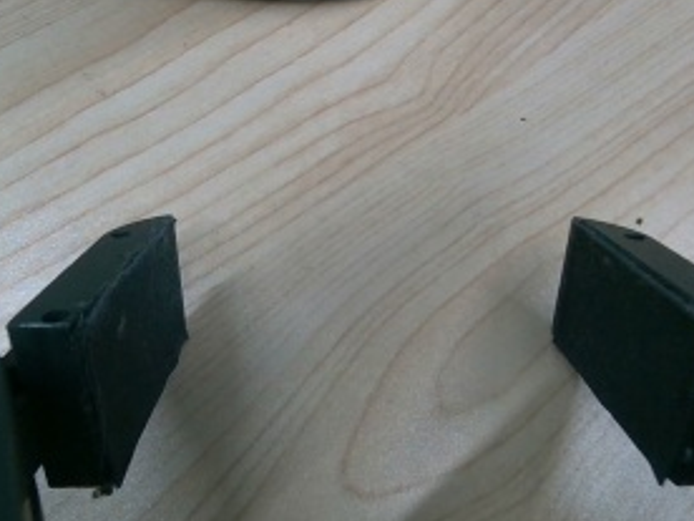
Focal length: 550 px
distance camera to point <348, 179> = 12 cm.
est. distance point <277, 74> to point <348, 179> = 3 cm.
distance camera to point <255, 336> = 10 cm.
